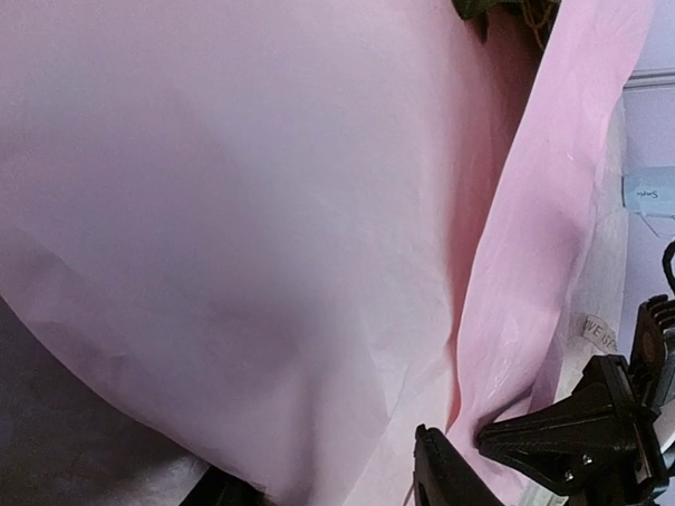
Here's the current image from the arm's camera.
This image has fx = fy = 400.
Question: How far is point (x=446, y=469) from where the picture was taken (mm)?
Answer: Roughly 71 millimeters.

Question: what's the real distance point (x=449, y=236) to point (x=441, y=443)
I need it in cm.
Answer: Close to 10.3 centimeters.

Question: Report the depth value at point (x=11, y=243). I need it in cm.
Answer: It's roughly 6.6 centimeters from the lens.

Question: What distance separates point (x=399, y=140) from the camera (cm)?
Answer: Point (x=399, y=140) sits about 14.6 centimeters away.

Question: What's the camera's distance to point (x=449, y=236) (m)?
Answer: Point (x=449, y=236) sits about 0.168 meters away.

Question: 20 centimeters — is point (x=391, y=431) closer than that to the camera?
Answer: Yes.

